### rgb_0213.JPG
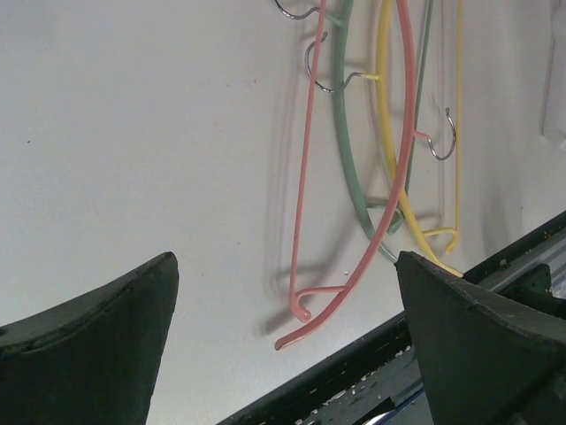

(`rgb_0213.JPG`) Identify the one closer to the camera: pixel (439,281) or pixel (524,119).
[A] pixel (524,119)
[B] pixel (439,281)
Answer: [B]
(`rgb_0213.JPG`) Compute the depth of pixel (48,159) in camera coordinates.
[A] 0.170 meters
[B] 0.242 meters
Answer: [B]
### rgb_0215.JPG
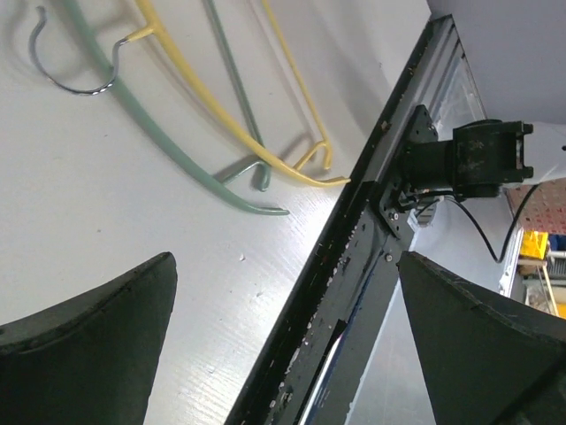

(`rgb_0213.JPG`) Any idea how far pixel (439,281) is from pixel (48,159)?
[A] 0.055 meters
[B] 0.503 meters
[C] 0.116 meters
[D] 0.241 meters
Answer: [D]
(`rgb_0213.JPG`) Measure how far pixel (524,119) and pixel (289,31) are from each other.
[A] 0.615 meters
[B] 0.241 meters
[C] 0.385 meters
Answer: [C]
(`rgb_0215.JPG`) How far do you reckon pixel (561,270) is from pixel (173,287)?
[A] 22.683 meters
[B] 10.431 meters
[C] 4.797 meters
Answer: [C]
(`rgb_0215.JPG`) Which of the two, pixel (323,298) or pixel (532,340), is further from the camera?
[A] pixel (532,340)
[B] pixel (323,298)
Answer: [B]
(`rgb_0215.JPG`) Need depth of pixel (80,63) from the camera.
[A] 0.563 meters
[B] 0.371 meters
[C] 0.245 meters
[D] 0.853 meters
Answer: [C]
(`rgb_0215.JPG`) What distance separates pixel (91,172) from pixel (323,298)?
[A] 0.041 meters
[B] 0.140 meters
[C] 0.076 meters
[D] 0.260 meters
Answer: [D]
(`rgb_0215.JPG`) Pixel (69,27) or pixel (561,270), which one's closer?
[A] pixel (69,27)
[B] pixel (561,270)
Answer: [A]
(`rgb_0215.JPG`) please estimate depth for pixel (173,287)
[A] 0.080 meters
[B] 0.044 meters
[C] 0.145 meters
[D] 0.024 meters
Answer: [C]
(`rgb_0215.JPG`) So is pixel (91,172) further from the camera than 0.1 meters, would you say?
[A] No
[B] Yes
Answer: [B]
